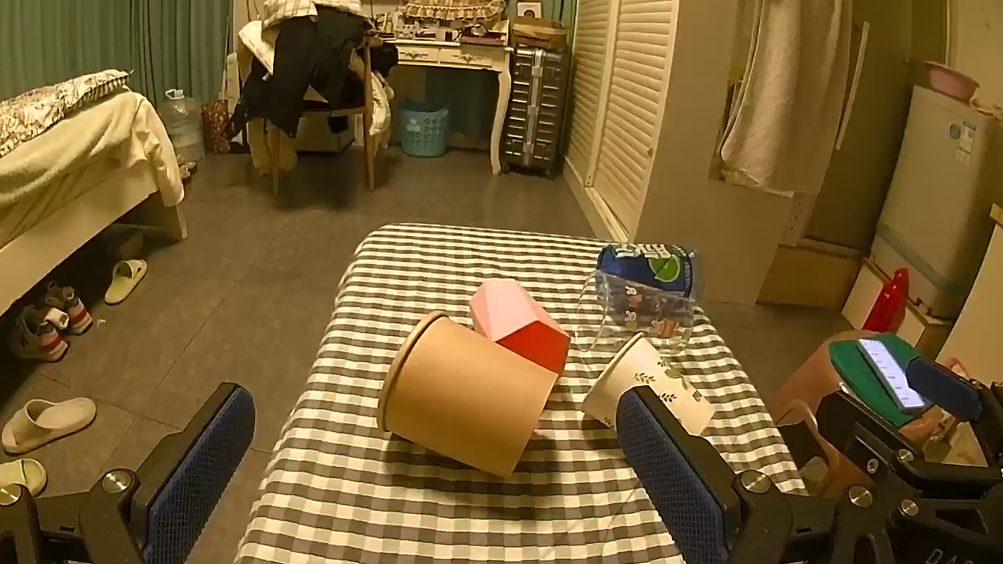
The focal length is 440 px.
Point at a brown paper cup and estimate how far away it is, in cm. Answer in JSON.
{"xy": [457, 394], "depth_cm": 23.6}
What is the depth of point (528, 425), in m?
0.224
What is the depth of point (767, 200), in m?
1.170
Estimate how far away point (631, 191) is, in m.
1.434
